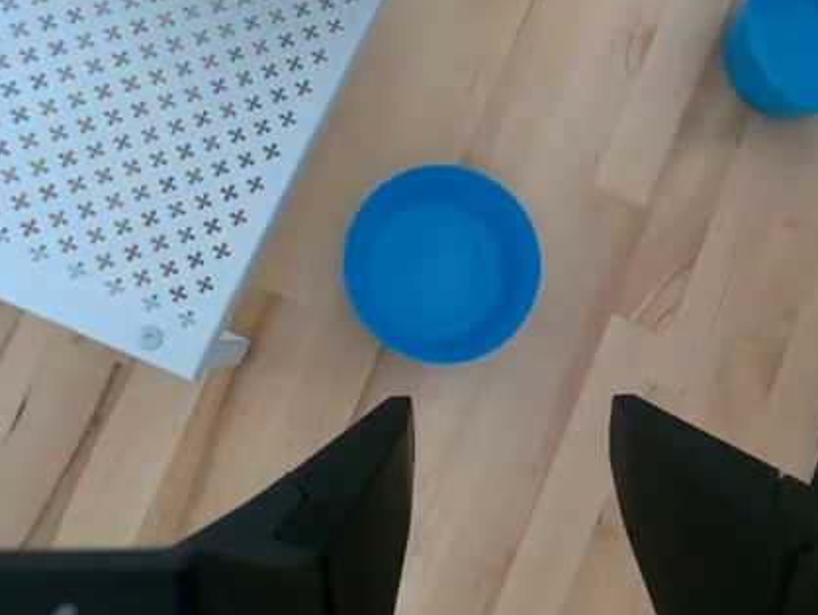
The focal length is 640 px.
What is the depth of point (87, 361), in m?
0.38
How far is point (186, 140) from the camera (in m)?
0.27
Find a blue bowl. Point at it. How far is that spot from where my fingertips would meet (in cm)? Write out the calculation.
Where the fingertips would meet: at (517, 430), depth ≈ 11.0 cm
Blue bowl: at (443, 245), depth ≈ 42.3 cm
Ahead = object depth - fingertip depth = 42.3 - 11.0 = 31.3 cm
Right of the fingertips ≈ -2.1 cm
Down from the fingertips ≈ -6.8 cm
Straight-line distance = sqrt(ahead^2 + right^2 + down^2) = sqrt(31.3^2 + (-2.1)^2 + (-6.8)^2) = 32.1 cm
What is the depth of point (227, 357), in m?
0.37
